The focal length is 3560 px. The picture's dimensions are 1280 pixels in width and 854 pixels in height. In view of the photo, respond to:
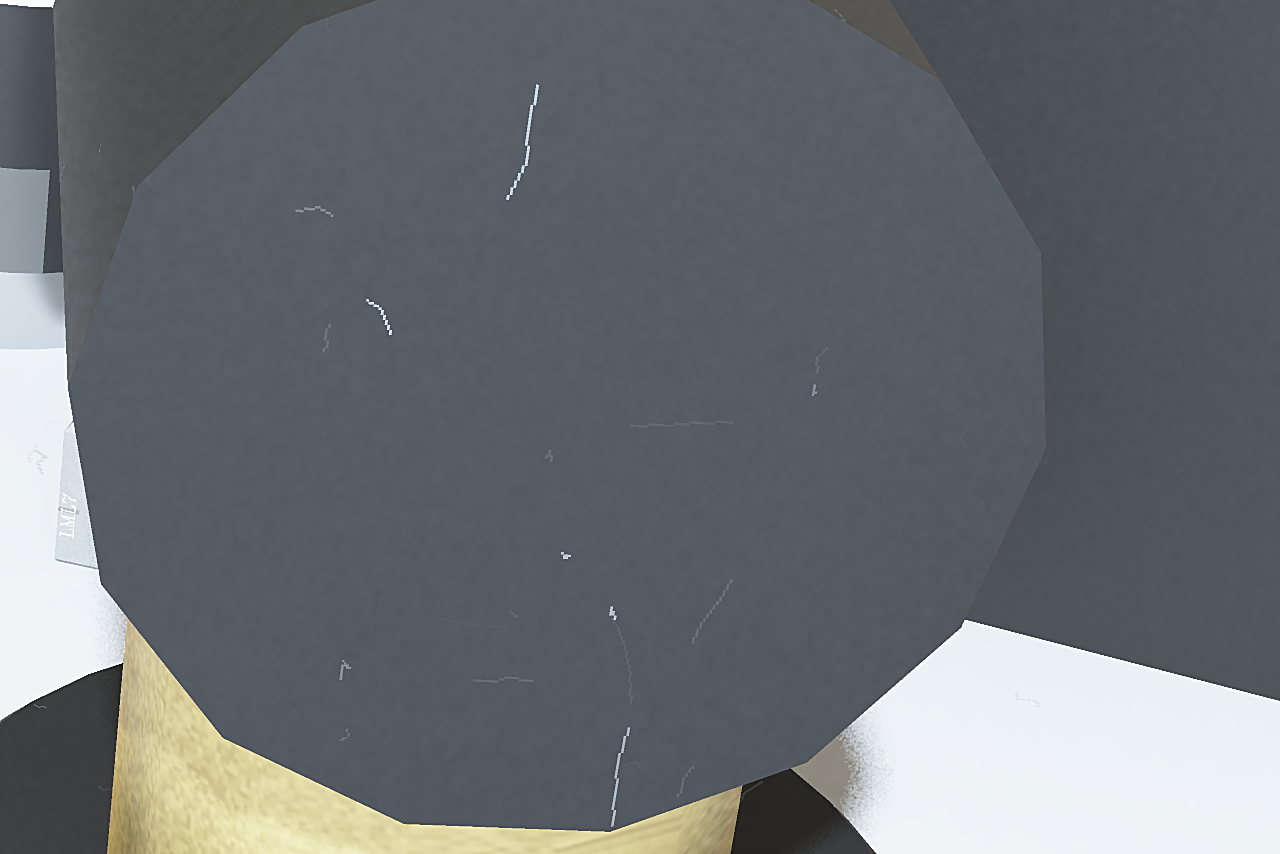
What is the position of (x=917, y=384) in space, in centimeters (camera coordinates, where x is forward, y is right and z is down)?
(35.8, 2.8, -0.4)

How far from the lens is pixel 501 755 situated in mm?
370

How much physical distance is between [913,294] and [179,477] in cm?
7.5

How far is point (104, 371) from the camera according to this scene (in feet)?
1.126

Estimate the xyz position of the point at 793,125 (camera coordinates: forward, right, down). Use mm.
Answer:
(343, 15, -29)

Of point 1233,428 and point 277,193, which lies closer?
point 277,193

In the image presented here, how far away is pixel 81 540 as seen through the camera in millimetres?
567

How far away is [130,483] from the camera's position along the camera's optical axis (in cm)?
34.9

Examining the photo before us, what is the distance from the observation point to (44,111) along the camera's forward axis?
61.8cm

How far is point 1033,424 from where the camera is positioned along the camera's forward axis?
36.2 cm

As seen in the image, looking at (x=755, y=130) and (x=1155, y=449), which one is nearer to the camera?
(x=755, y=130)

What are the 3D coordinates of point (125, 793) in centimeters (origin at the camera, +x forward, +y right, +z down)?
(42.1, -6.1, 4.3)

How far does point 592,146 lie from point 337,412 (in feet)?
0.120

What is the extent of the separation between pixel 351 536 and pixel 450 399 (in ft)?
0.058

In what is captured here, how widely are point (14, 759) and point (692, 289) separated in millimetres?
143

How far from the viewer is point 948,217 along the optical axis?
35.0 cm

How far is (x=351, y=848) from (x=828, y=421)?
0.078m

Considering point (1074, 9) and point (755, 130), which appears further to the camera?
point (1074, 9)

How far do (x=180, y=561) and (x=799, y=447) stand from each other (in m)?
0.063

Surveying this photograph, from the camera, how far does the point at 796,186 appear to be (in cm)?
34.6

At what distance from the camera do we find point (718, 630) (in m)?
0.367
